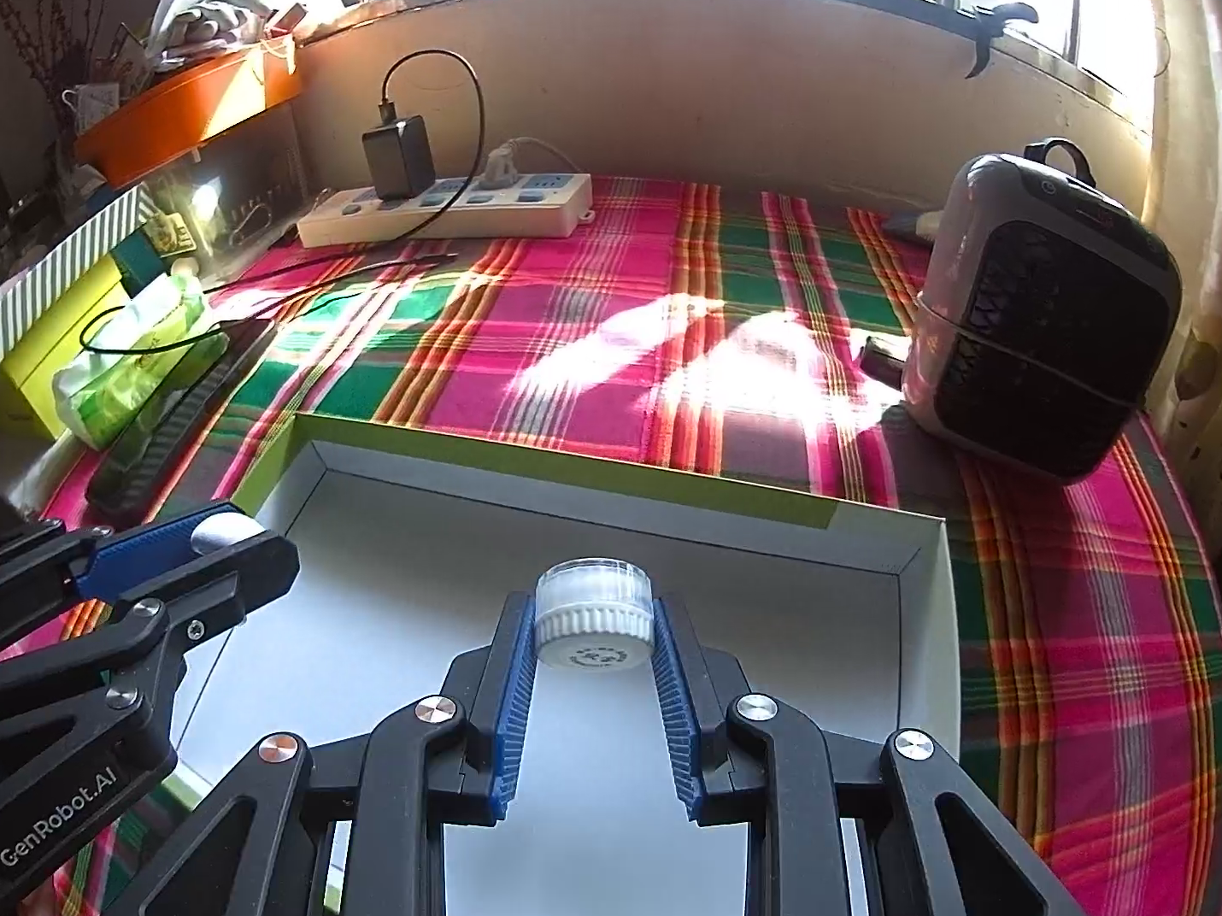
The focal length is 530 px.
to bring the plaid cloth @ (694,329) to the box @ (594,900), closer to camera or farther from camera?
closer

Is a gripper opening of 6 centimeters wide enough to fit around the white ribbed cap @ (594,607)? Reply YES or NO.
YES

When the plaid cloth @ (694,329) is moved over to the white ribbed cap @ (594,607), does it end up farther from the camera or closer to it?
closer

